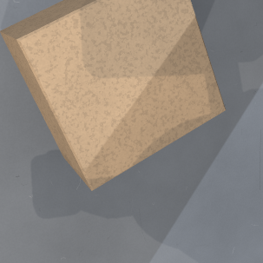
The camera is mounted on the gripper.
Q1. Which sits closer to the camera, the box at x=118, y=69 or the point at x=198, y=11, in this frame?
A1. The box at x=118, y=69.

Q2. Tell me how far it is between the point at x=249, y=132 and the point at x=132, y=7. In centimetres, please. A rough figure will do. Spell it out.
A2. Thirteen centimetres.

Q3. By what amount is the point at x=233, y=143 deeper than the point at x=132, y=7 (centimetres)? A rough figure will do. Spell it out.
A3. Nine centimetres.

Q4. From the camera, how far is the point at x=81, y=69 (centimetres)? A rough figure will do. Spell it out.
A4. Sixteen centimetres.

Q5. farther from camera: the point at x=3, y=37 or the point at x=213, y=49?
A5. The point at x=213, y=49.

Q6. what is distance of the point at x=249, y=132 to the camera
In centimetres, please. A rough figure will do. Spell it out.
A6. Twenty-five centimetres.

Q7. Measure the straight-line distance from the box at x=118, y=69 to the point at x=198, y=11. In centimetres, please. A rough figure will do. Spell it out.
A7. Eight centimetres.

